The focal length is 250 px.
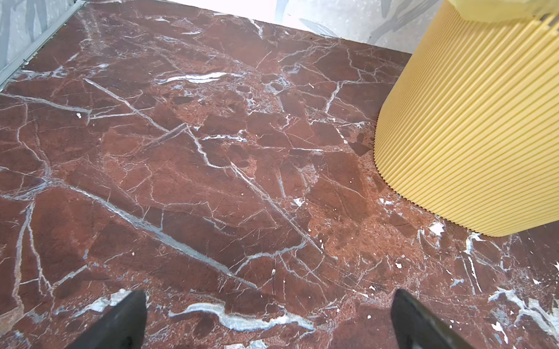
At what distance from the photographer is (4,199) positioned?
0.731ft

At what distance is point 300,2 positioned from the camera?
475 millimetres

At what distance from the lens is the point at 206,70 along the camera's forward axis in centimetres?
36.9

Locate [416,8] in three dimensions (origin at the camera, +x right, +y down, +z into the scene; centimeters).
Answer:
(26.4, -30.2, 48.2)

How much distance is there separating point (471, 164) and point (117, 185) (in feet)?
1.135

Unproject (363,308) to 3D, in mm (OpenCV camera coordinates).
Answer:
(80, 120, 247)

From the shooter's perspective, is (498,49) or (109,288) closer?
(498,49)

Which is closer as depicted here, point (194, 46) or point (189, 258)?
point (189, 258)

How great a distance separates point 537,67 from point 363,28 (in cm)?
40.9

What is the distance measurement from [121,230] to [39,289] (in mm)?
69

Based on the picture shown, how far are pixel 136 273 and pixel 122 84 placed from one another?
23.9 cm

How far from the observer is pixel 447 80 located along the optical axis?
0.213 metres

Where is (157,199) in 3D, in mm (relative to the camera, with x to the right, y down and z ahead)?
(-129, 24, 256)

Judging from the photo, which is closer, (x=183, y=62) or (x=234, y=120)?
(x=234, y=120)

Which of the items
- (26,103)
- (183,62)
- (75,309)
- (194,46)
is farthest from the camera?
(194,46)

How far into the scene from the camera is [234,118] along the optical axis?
1.091 ft

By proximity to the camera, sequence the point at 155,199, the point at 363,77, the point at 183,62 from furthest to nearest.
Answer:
the point at 363,77
the point at 183,62
the point at 155,199

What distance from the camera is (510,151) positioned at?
8.23 inches

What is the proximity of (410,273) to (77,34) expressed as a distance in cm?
53.9

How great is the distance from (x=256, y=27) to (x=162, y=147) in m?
0.302

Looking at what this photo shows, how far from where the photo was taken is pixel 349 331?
0.767 feet

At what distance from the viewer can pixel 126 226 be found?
0.773 feet

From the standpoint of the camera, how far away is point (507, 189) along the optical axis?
0.237 meters
